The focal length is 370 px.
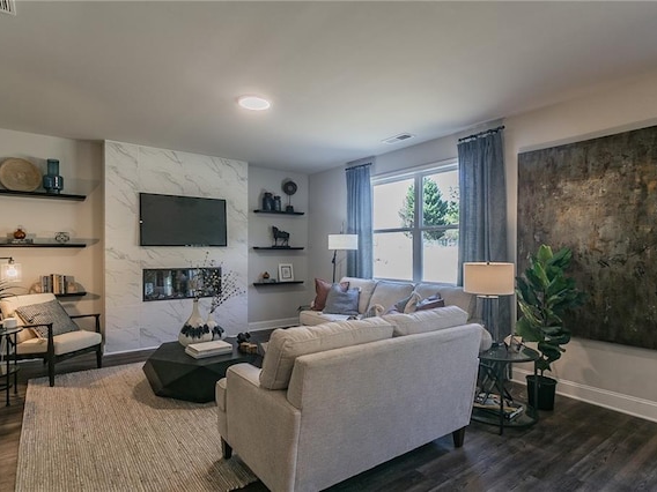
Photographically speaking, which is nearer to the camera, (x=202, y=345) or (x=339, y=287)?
(x=202, y=345)

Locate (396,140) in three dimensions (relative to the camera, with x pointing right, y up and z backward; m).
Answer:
(0.86, 1.36, -4.80)

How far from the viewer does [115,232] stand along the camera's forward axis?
15.6 ft

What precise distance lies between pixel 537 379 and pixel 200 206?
4646 mm

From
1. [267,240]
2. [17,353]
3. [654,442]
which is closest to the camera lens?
[654,442]

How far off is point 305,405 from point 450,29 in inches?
92.9

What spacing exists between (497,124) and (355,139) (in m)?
1.61

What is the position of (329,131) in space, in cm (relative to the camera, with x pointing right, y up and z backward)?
(0, 135, -436)

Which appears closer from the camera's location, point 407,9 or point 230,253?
point 407,9

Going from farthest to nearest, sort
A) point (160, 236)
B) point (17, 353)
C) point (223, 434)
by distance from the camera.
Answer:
point (160, 236), point (17, 353), point (223, 434)

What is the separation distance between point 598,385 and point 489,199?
1.98 metres

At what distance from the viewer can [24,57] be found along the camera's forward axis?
258 centimetres

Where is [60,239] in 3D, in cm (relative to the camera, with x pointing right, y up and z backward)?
(-343, 8, -459)

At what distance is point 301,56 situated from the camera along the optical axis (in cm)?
265

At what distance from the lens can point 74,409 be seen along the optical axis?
3.01 metres

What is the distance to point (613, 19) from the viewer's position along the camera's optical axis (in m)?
2.30

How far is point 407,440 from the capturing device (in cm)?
221

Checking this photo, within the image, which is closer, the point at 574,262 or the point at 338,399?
the point at 338,399

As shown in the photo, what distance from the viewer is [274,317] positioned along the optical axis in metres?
6.54

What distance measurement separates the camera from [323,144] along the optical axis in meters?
4.96

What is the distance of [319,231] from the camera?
667cm

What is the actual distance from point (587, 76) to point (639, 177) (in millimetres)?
926

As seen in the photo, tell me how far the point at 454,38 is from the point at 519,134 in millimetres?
1902
